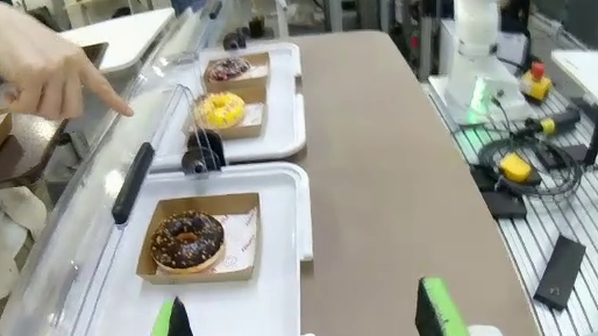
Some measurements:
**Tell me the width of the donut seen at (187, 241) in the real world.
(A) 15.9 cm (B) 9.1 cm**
B

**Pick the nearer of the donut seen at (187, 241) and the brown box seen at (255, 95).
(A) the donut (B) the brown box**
A

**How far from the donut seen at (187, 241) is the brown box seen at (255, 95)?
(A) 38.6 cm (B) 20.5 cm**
A

